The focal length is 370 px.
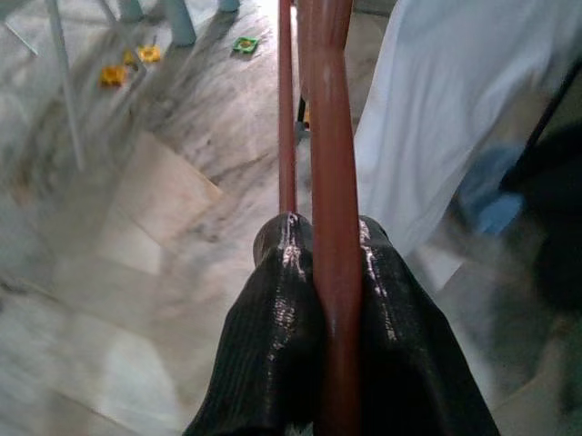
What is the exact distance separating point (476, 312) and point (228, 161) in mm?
700

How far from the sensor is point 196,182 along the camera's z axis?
94.7 centimetres

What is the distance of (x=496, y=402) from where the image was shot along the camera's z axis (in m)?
0.75

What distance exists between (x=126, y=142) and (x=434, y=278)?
2.841 ft

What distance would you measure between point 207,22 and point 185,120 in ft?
1.52

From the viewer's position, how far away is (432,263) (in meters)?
0.85

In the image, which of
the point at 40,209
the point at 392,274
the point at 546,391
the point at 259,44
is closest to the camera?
the point at 392,274

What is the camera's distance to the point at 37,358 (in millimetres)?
792

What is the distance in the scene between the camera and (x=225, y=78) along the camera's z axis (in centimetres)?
114.4

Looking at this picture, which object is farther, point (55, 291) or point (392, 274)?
point (55, 291)

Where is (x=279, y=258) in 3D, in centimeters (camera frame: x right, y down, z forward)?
(-0.2, 0.8, 6.9)

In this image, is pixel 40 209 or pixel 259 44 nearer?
pixel 40 209

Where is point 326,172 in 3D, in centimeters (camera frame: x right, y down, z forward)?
(0.7, -0.8, 7.1)

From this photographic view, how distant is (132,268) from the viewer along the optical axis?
0.84 m

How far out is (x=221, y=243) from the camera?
86.6 cm

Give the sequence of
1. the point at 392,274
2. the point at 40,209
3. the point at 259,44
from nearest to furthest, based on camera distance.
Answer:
the point at 392,274 → the point at 40,209 → the point at 259,44

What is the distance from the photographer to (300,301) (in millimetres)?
60

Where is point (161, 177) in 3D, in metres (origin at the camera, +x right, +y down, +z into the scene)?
(-0.334, -0.095, 0.953)

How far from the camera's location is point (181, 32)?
1186 mm

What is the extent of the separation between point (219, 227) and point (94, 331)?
13.86 inches

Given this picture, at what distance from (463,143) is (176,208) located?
693mm

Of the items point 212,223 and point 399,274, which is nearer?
point 399,274

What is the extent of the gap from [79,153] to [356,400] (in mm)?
1029
